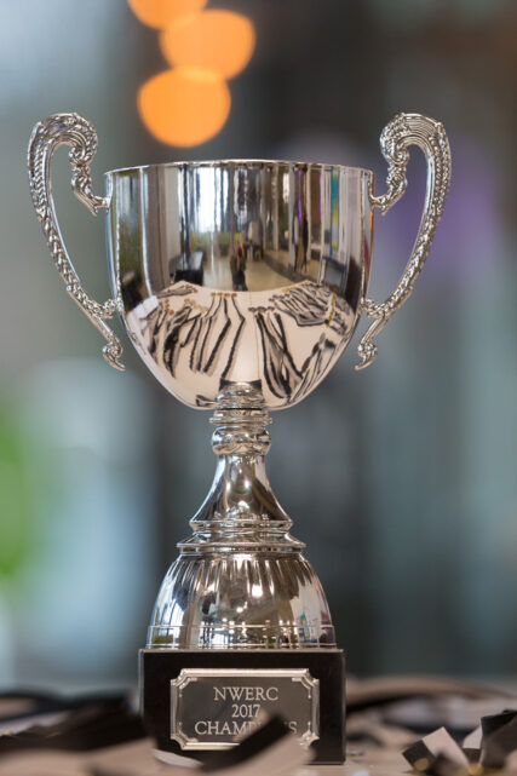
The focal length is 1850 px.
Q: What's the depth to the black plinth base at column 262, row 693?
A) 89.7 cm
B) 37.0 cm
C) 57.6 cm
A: A)
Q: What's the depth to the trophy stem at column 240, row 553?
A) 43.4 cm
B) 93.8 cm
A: B)
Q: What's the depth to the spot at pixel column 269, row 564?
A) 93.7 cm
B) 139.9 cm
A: A)
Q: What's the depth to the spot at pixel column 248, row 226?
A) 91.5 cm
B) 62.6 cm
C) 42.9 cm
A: A)
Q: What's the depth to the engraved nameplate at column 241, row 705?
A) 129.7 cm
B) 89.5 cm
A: B)
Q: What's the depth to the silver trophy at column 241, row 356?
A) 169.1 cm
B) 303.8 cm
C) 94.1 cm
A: C)
